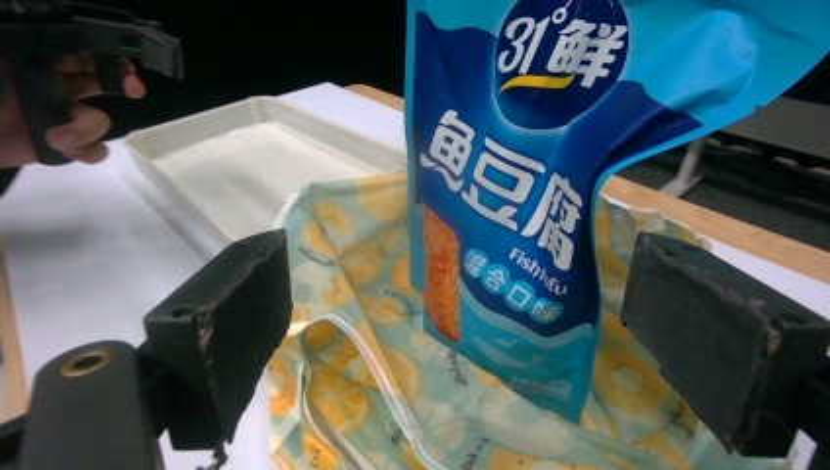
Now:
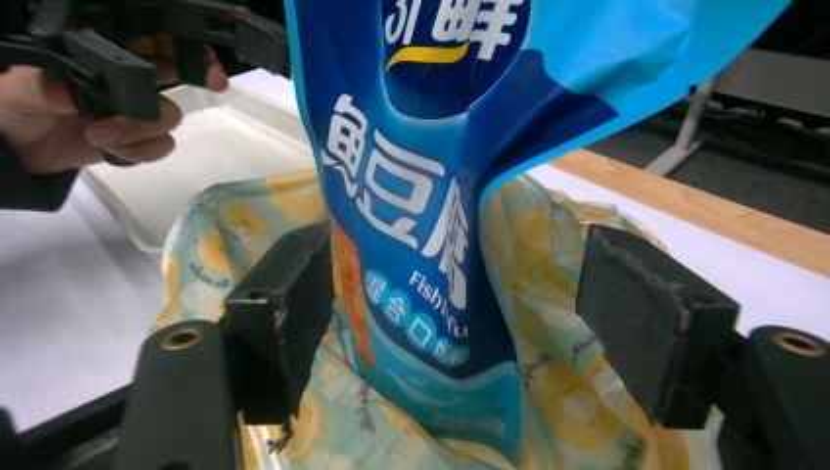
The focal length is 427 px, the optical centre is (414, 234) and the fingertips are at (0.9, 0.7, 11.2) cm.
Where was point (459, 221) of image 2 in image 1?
[569, 201]
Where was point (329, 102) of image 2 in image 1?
[436, 116]
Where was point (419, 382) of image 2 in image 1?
[507, 343]
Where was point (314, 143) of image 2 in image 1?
[410, 149]
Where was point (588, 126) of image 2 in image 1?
[679, 133]
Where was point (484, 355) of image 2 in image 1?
[571, 314]
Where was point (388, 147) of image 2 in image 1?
[499, 150]
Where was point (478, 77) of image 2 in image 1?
[580, 100]
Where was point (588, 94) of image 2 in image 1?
[680, 111]
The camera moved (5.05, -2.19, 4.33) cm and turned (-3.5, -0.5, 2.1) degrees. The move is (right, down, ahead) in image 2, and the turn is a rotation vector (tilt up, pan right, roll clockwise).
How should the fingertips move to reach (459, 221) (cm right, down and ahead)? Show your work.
Match in image 1: (569, 201)
Lens distortion: small
Corrected for the turn = (569, 201) rotated by (3.5, 0.5, -2.1) degrees = (573, 169)
Disparity in x = 573 - 459 = 114 px
Pixels from centre = 573 - 414 = 159 px
Depth = (focal length * move right - pixels from centre * move ahead) / disparity = (427 * 5.05 - 159 * 4.33) / 114 = (2156.35 - 688.47) / 114 = 1467.88 / 114 = 12.9 cm
Right of the camera = (x - centre x) * depth / focal length = (459 - 414) * 12.9 / 427 = 1.4 cm
Down from the camera = (y - centre y) * depth / focal length = (221 - 234) * 12.9 / 427 = -0.4 cm
From the fingertips = (right, down, depth) - fingertips = (1.4, -0.4, 12.9) - (0.9, 0.7, 11.2) = (0.5, -1.1, 1.7) cm
If I closed now, would that point be between the fingertips? no
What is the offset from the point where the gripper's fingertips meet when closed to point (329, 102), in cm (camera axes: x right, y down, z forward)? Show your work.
Match in image 1: (436, 116)
Lens distortion: small
Corrected for the turn = (436, 116) rotated by (3.5, 0.5, -2.1) degrees = (435, 87)
Disparity in x = 435 - 329 = 106 px
Pixels from centre = 435 - 414 = 21 px
Depth = (focal length * move right - pixels from centre * move ahead) / disparity = (427 * 5.05 - 21 * 4.33) / 106 = (2156.35 - 90.93) / 106 = 2065.42 / 106 = 19.5 cm
Right of the camera = (x - centre x) * depth / focal length = (329 - 414) * 19.5 / 427 = -3.9 cm
Down from the camera = (y - centre y) * depth / focal length = (102 - 234) * 19.5 / 427 = -6.0 cm
From the fingertips = (right, down, depth) - fingertips = (-3.9, -6.0, 19.5) - (0.9, 0.7, 11.2) = (-4.8, -6.7, 8.3) cm
If I closed now, would that point be between the fingertips? no
